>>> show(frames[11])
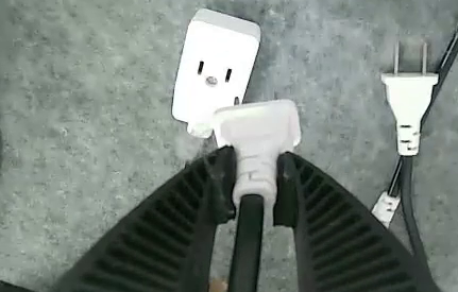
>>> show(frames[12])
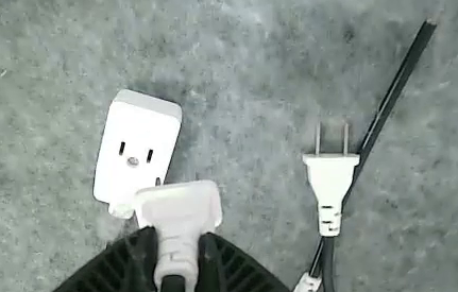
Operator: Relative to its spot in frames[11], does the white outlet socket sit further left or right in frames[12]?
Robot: left
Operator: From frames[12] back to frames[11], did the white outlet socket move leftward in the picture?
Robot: no
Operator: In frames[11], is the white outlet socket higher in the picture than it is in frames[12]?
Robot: yes
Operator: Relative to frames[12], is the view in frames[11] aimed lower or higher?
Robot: lower
